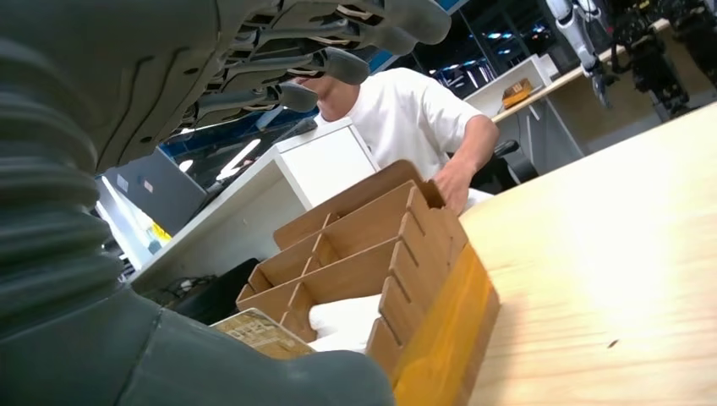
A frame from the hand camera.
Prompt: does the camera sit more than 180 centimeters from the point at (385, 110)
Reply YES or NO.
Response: NO.

